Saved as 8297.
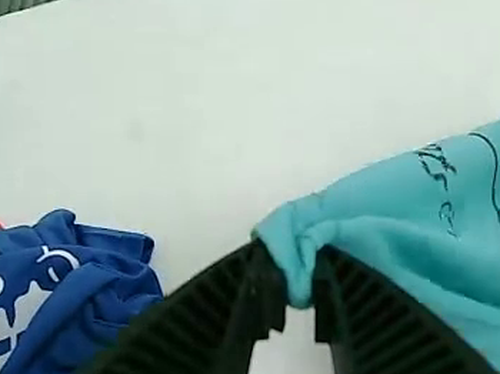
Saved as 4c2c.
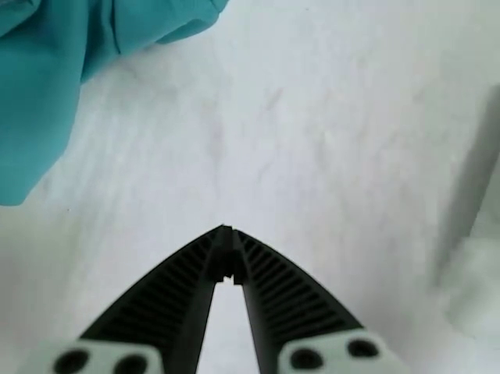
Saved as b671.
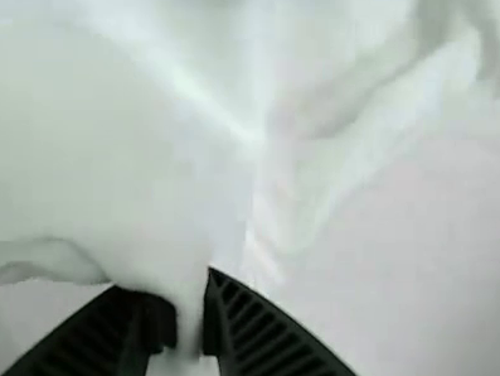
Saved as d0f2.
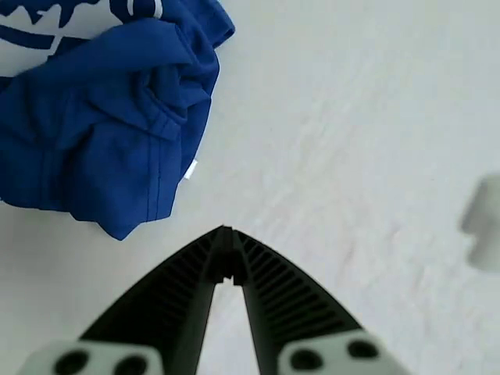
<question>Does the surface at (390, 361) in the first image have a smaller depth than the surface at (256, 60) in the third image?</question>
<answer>yes</answer>
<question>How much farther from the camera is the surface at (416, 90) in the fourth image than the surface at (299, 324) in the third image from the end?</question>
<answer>14.7cm</answer>
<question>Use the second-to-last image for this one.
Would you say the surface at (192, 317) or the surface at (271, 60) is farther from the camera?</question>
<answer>the surface at (271, 60)</answer>
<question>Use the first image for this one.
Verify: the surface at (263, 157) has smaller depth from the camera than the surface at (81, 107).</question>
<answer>yes</answer>
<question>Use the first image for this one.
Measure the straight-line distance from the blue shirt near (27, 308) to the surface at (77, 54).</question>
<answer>24.5cm</answer>
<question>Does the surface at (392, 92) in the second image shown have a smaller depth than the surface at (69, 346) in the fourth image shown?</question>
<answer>no</answer>
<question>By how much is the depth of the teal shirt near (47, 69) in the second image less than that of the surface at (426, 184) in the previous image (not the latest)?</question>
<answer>7.9cm</answer>
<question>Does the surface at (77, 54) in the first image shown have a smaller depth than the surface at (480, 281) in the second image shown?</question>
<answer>no</answer>
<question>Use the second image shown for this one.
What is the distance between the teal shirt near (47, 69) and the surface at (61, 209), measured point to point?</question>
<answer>8.3cm</answer>
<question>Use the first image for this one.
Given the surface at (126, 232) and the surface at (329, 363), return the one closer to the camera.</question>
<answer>the surface at (329, 363)</answer>
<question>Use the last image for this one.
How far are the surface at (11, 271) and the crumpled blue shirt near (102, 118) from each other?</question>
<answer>12.7cm</answer>
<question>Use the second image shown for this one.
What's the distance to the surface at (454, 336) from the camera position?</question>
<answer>22.9cm</answer>
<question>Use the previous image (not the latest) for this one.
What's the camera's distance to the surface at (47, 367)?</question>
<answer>10.0cm</answer>
